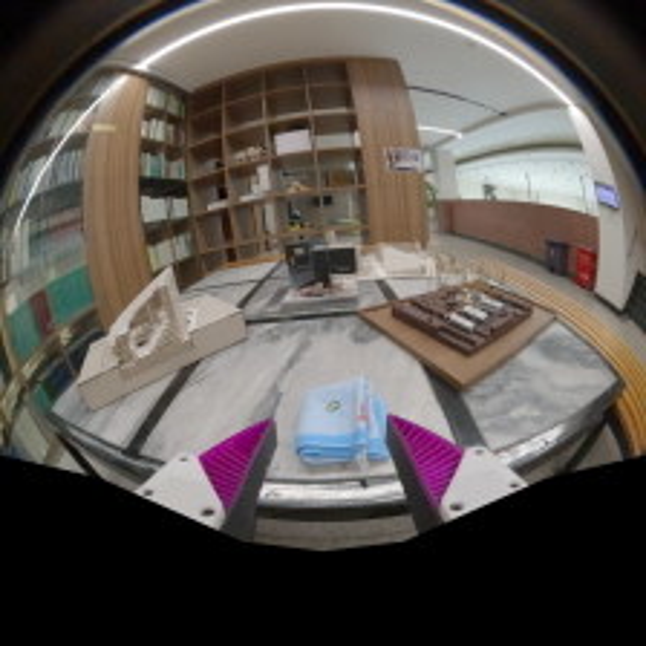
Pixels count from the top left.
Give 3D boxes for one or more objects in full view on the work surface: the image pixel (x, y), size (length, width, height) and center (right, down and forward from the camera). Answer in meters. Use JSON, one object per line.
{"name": "blue folded cloth", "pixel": [341, 422], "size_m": [0.126, 0.120, 0.057], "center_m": [0.032, 0.148, 0.358]}

